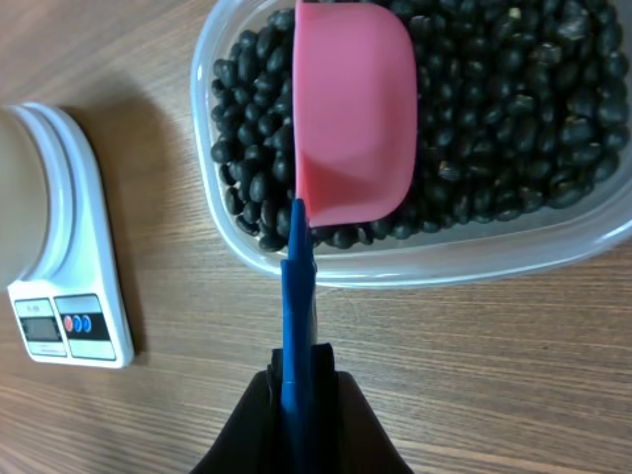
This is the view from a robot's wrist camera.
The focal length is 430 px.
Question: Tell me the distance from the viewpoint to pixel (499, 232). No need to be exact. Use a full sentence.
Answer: The camera sees pixel (499, 232) at a depth of 15 cm.

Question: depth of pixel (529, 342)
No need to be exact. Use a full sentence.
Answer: The estimated depth of pixel (529, 342) from the camera is 19 cm.

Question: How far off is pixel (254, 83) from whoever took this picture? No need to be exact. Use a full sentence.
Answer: The camera is separated from pixel (254, 83) by 16 cm.

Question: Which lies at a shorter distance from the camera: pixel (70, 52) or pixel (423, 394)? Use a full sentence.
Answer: Comparing pixel (70, 52) with pixel (423, 394), the nearer to the camera is pixel (423, 394).

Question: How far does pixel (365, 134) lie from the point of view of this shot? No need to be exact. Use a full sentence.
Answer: The camera is separated from pixel (365, 134) by 12 cm.

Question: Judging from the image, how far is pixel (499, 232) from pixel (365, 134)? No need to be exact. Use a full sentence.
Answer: The distance of pixel (499, 232) from pixel (365, 134) is about 6 cm.

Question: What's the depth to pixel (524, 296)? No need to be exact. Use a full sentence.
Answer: Seen from the camera, pixel (524, 296) lies at a depth of 19 cm.

